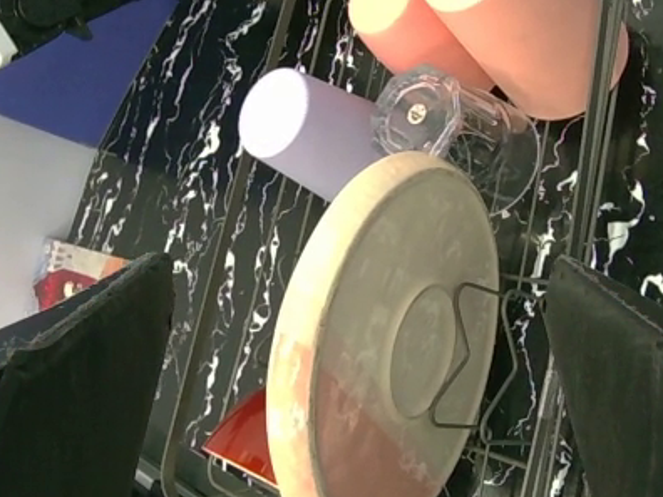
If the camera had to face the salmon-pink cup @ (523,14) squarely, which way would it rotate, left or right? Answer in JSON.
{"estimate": "right"}
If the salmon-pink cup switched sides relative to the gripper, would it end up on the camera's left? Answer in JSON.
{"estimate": "yes"}
